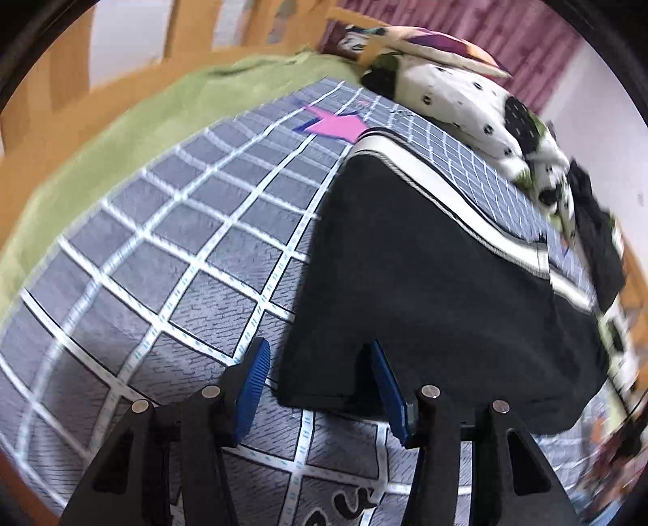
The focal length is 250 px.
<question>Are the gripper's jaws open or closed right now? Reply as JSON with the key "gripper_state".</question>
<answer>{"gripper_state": "open"}</answer>
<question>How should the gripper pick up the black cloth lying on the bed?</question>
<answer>Pinch a fold or edge gently, then lift slowly.</answer>
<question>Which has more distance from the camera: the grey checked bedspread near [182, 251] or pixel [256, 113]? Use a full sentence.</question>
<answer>Ranking pixel [256, 113] and the grey checked bedspread near [182, 251] by depth, the farther comes out as pixel [256, 113].</answer>
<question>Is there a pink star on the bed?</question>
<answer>Yes, there is.</answer>
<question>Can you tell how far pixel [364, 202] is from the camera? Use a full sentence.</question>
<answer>Along the camera's viewing axis, pixel [364, 202] is 16.7 centimeters out.</answer>
